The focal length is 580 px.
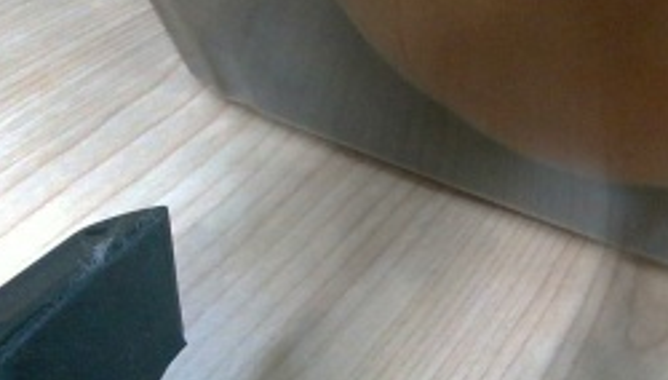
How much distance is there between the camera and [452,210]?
0.437 feet

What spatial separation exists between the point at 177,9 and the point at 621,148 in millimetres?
85

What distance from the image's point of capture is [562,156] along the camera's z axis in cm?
9.4

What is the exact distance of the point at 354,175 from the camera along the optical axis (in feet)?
0.456

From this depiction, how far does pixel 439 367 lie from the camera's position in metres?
0.115

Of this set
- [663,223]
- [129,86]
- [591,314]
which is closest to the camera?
[663,223]

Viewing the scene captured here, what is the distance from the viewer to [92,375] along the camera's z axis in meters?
0.072

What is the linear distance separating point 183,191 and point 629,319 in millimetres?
104

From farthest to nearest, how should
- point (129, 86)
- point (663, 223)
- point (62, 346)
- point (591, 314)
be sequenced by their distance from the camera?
point (129, 86), point (591, 314), point (663, 223), point (62, 346)

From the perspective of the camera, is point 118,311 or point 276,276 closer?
point 118,311

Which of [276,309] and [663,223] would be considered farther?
[276,309]

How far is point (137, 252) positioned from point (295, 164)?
0.209 feet

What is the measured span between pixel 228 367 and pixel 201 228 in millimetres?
32

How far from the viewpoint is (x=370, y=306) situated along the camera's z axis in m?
0.123

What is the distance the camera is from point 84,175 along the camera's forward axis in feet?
0.467

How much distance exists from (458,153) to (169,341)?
0.059 metres

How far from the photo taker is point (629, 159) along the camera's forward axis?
8.7 cm

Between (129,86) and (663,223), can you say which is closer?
(663,223)

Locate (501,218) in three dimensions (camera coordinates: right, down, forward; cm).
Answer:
(3.9, 0.7, 13.1)

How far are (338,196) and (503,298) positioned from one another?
0.145ft

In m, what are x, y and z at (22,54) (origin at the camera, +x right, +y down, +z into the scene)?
(-0.080, -0.035, 0.162)

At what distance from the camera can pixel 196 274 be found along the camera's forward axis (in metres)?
0.129

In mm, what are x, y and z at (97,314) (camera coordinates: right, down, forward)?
(-28, 15, 73)
